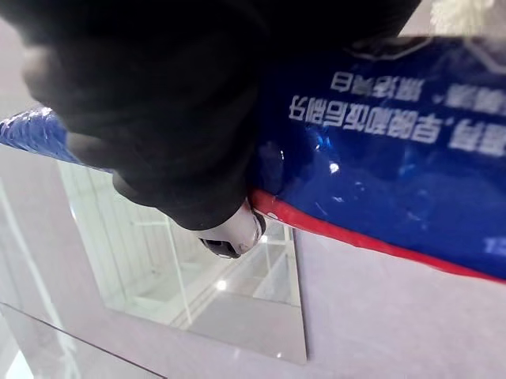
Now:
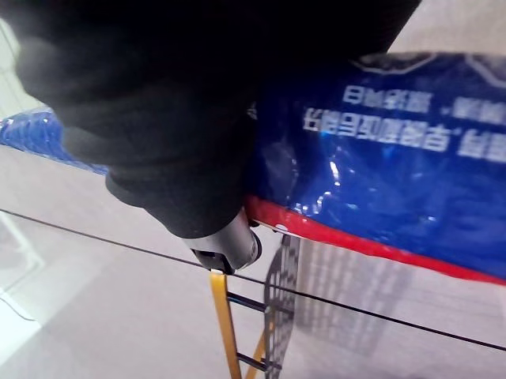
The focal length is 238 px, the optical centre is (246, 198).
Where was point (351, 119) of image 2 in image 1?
moved
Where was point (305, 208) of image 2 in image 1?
moved
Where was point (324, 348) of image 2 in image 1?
out of view
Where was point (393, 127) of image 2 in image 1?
moved
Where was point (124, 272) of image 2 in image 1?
out of view
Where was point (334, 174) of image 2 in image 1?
moved
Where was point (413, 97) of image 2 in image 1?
moved
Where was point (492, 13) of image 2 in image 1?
[489, 327]
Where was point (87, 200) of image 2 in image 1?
[202, 358]
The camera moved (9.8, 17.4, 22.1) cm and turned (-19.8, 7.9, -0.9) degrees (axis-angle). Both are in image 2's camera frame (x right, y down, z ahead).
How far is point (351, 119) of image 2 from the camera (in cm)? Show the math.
In image 1: it moved, so can't triangulate
Depth ≈ 6.8 cm
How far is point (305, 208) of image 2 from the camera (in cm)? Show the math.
In image 1: it moved, so can't triangulate
Depth ≈ 8.4 cm
